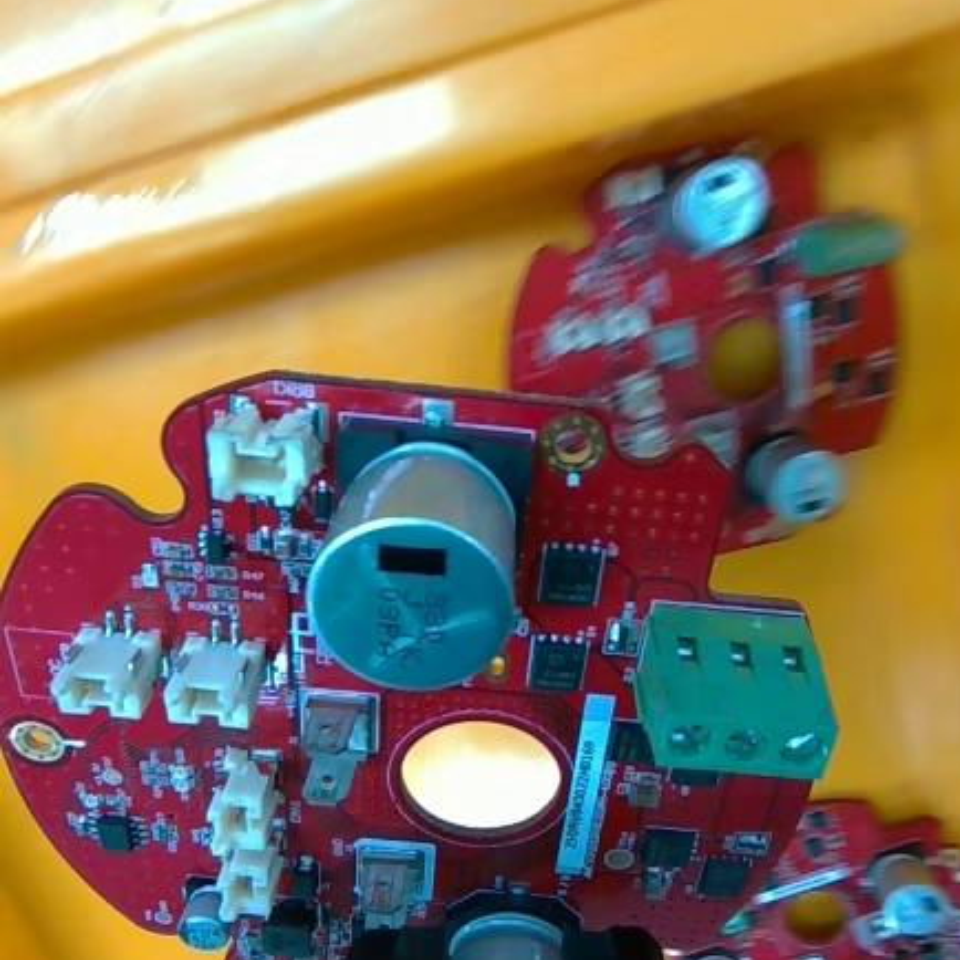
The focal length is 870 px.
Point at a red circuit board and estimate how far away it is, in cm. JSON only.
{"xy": [635, 317], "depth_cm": 18.8}
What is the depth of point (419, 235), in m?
0.187
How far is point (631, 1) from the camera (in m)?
0.120
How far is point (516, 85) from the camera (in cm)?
12.5
